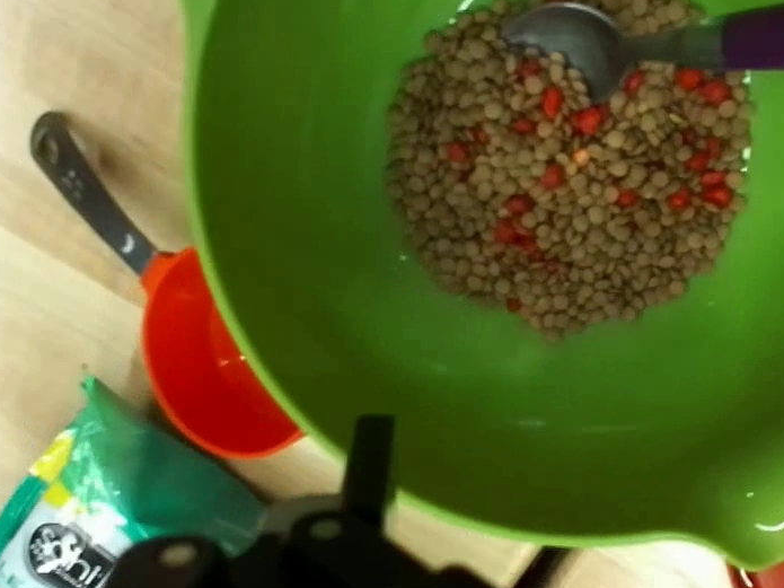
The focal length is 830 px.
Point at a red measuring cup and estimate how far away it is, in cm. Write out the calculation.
Pixel: (220, 407)
Endpoints: (52, 112), (252, 457)
Apparent size = √((252 - 52)² + (457 - 112)²) = 399 px
True size ≈ 14.3 cm
Depth = focal length × true size / apparent size = 830 × 14.3 / 399 = 29.7 cm
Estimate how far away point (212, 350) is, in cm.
30.0
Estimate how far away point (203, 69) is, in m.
0.195
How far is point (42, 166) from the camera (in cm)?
29.4
